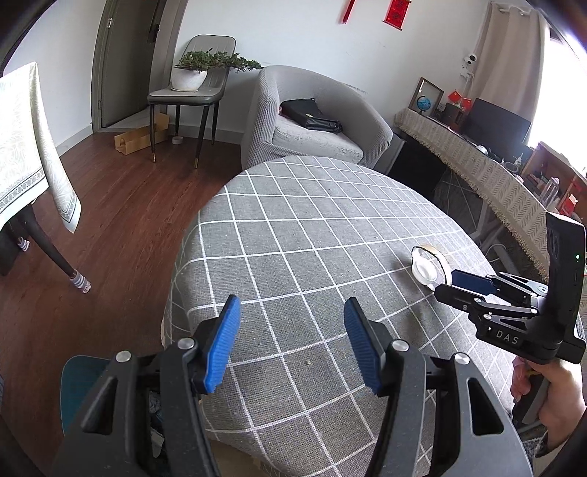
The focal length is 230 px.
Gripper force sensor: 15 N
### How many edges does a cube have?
Twelve edges

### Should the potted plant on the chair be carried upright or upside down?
Upright

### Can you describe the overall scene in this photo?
A table with a grey checked cloth fills the middle of a room with a dark wood floor, and black grippers with blue tips reach in from the bottom edge. On the right, a person's hand holds another black gripper device that has a white, ring-like object at its jaws. Behind the table are a grey armchair, a chair with a potted plant on it, and a long surface holding various items by a bright window.

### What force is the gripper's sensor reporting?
15 N

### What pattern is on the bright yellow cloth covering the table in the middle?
The tablecloth is grey rather than yellow, and it has a pattern of white checked lines.

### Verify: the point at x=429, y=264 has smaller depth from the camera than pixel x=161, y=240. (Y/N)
Y.

